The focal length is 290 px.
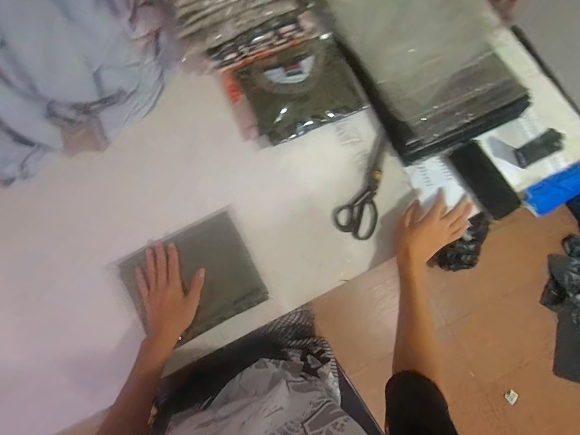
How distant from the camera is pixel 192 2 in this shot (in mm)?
490

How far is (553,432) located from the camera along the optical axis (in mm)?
1202

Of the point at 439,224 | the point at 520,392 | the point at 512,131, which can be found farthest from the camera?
the point at 520,392

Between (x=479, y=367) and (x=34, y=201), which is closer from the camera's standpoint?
(x=34, y=201)

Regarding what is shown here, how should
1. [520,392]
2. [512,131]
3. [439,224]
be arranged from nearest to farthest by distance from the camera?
1. [439,224]
2. [512,131]
3. [520,392]

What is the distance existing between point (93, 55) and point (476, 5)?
0.809 meters

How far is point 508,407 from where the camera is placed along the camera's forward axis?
4.116 feet

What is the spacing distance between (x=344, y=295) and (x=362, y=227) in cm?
100.1

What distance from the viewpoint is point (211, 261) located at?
1.777 ft

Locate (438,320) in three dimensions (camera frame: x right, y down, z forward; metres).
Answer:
(0.699, 0.484, 1.366)

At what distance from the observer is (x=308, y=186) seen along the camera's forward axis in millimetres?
591

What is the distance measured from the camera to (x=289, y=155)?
0.601 meters

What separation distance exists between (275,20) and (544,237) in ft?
5.460

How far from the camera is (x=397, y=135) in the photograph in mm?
591

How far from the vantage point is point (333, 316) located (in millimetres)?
1479

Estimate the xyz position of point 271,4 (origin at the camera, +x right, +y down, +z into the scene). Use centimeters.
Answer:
(-3.4, -39.4, 53.6)

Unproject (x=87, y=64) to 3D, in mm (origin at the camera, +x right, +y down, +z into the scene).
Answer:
(-396, -300, 567)

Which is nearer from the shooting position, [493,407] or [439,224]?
[439,224]

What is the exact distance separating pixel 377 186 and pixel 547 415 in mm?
1420

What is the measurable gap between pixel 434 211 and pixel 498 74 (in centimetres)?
33.1

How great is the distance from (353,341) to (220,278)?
1.066 meters

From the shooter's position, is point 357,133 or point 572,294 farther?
point 572,294

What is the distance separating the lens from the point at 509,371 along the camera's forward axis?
1290 mm
